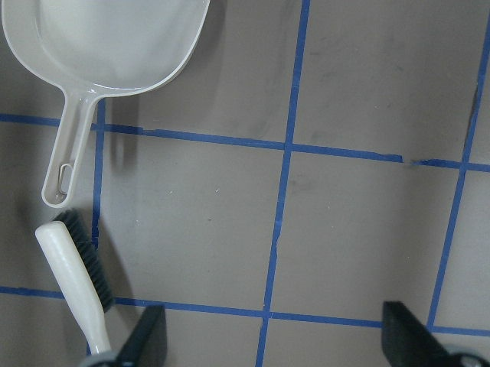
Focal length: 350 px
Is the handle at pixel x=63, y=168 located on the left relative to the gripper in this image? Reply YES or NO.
YES.
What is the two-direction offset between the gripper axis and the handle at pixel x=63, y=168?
Left by 0.212 metres and up by 0.053 metres.
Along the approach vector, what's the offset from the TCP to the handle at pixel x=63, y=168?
Approximately 0.232 metres.
